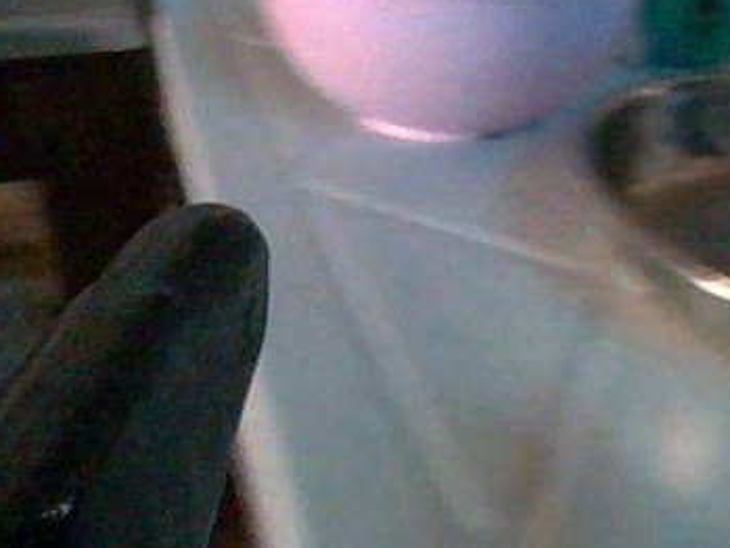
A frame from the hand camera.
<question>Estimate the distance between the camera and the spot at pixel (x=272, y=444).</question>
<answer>Roughly 7.7 inches.</answer>
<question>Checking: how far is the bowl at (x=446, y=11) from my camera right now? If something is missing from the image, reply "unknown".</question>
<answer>Roughly 9.7 inches.</answer>
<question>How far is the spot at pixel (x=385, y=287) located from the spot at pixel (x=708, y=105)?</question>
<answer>Roughly 5.0 inches.</answer>
